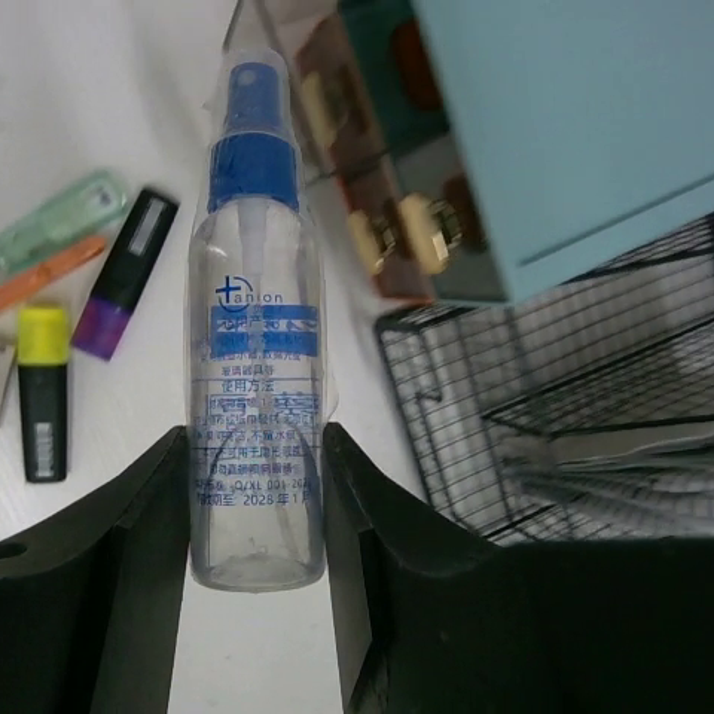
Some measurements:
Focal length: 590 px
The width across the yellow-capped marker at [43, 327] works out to 0.026 metres.
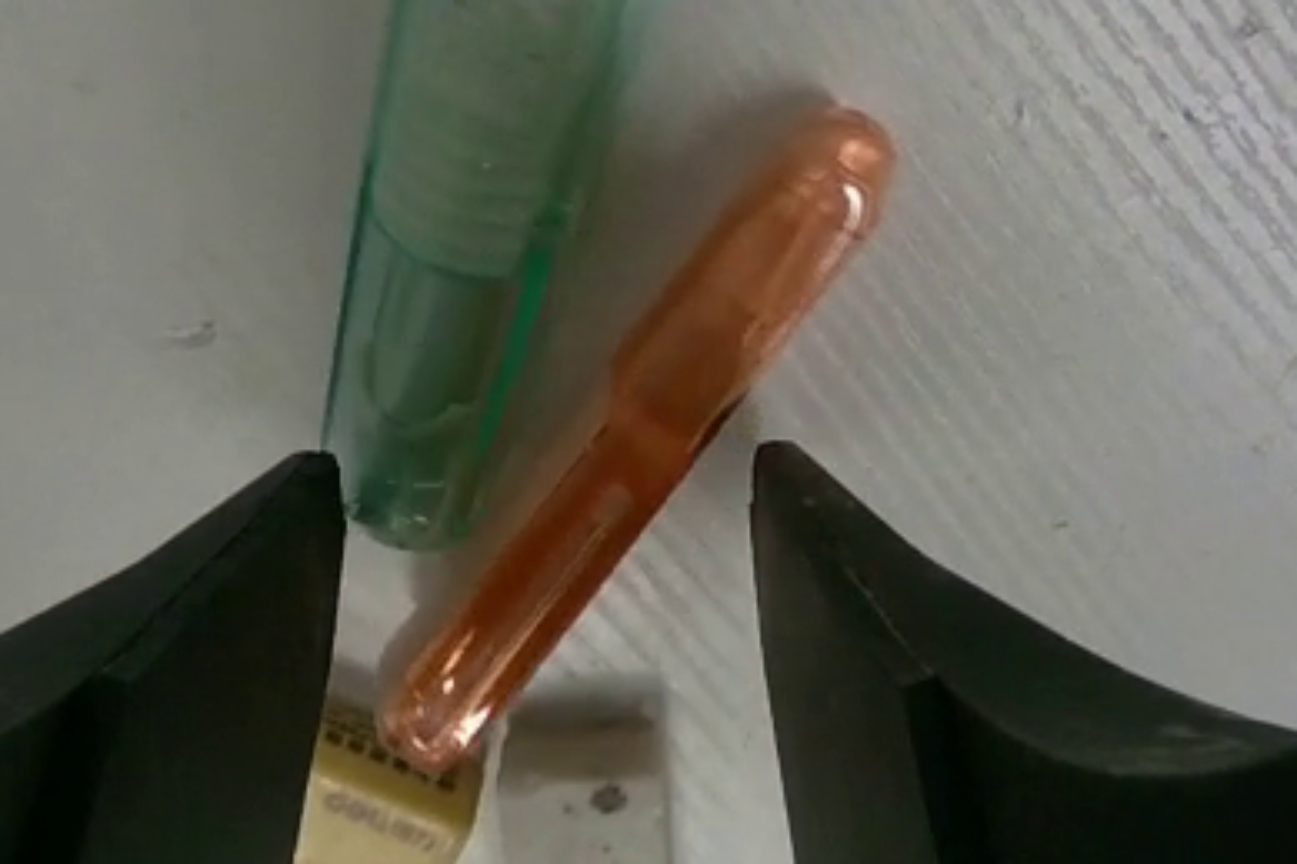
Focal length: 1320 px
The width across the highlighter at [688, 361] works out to 0.011 metres.
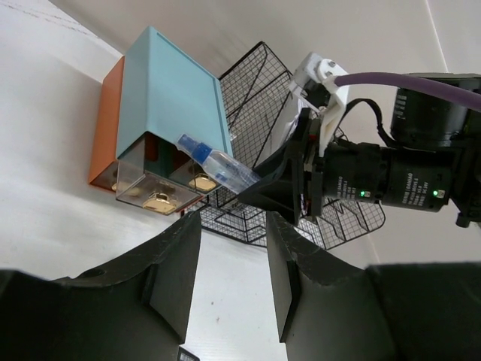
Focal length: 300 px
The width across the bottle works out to 0.031 metres.
